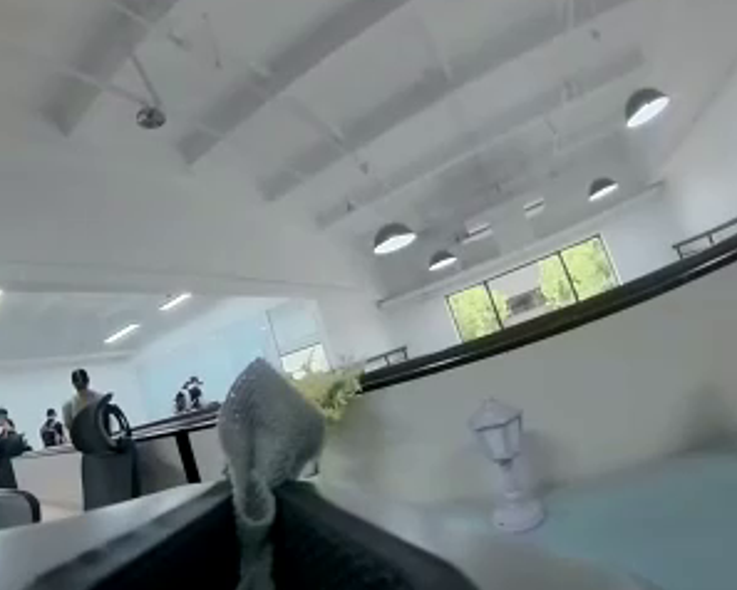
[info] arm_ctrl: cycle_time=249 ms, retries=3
Prompt: Give the depth of the point at (435, 278) relative to the camera. Report lengths in metres. Answer in a sentence.
Response: In this image, the depth of the point at (435, 278) is roughly 5.91 m.

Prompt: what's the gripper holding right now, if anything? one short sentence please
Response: it's holding a piece of grey cloth.

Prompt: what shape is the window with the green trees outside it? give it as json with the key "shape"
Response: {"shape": "rectangular"}

Prompt: Camera-wise, the point at (135, 216) or the grey cloth @ (261, 462), which is closer? Answer in a sentence.
Response: Of the point at (135, 216) and the grey cloth @ (261, 462), the shallower in depth is the grey cloth @ (261, 462).

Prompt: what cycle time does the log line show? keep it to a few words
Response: 249 ms

Prompt: The point at (222, 360) is how far from the camera? Report lengths in metres. Answer in a sentence.
Response: The image puts the point at (222, 360) at a depth of 4.69 m.

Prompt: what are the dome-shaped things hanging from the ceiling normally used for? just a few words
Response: lighting up the room

Prompt: Estimate how far from the lens the point at (274, 318) is. Report lengths in metres. Answer in a sentence.
Response: From the viewpoint of this photo, the point at (274, 318) is 5.18 m away.

